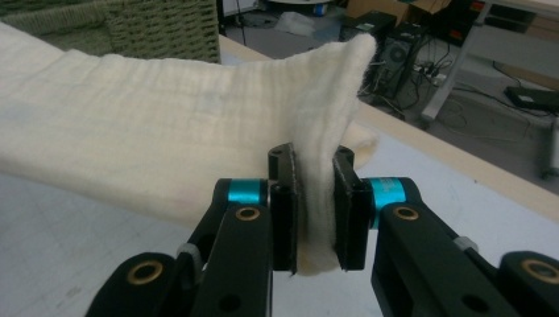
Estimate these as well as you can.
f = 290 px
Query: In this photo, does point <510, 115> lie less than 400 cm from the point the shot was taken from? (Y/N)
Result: Y.
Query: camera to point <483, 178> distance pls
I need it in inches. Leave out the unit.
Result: 13.5
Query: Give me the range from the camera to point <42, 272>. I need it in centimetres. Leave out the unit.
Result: 21.4
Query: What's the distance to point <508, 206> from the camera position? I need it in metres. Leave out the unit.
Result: 0.289
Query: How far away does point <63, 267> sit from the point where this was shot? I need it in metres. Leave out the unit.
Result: 0.217
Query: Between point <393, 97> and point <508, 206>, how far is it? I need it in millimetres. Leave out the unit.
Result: 1506
